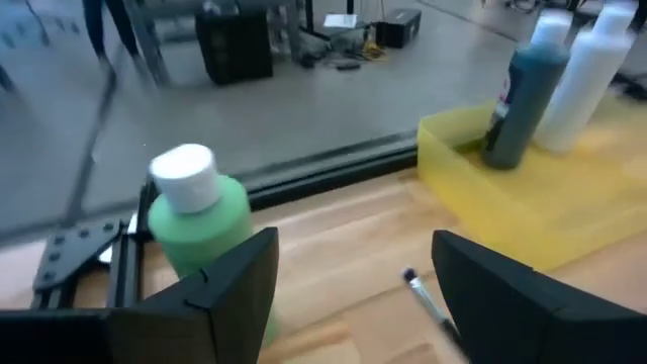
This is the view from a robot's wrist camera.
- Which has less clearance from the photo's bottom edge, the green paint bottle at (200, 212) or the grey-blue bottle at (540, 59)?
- The green paint bottle
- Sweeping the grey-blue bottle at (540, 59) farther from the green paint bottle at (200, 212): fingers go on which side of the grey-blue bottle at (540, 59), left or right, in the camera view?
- Left
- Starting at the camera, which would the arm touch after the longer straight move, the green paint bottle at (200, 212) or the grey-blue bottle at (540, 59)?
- The grey-blue bottle
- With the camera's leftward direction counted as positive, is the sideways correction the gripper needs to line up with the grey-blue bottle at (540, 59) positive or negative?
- Negative
